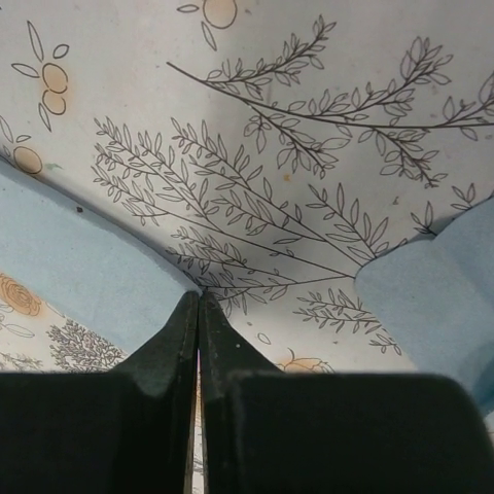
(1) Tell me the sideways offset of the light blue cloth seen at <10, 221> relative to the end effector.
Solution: I'd say 8 cm to the left.
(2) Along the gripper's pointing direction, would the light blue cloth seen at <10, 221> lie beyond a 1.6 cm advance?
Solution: yes
